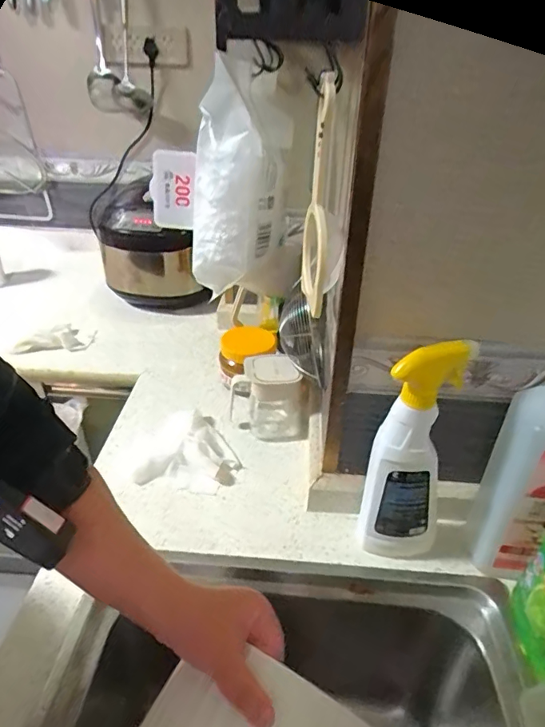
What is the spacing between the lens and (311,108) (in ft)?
1.355

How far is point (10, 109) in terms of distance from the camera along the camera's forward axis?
0.940 m

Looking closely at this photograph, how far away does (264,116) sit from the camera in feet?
1.672

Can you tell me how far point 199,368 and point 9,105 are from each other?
0.642m

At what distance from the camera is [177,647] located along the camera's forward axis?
36.9 cm

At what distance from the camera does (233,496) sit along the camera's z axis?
0.618 meters

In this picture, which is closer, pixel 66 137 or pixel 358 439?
pixel 358 439

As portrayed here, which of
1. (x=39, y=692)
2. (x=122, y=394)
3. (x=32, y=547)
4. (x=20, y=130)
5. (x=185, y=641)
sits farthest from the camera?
(x=20, y=130)

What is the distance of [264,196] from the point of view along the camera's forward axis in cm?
60.1

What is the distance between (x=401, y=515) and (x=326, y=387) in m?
0.189

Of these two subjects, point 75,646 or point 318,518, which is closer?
point 75,646

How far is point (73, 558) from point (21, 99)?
92.1 cm

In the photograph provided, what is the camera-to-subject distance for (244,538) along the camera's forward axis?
0.565 m

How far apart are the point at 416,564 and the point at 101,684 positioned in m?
0.386

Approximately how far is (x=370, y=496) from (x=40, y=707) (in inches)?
14.15

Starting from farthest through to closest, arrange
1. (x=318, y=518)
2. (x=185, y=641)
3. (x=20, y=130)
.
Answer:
(x=20, y=130) → (x=318, y=518) → (x=185, y=641)

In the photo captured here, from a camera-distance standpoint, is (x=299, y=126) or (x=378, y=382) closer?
(x=299, y=126)

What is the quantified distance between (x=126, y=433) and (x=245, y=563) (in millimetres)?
276

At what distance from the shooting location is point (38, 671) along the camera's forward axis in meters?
0.442

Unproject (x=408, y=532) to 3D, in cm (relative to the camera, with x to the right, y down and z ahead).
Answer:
(14.8, 18.4, 53.0)

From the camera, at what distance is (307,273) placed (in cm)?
51.6

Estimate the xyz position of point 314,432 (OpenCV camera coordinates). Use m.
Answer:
(0.058, 0.096, 0.674)

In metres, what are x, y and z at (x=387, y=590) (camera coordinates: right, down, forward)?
(0.123, 0.244, 0.522)
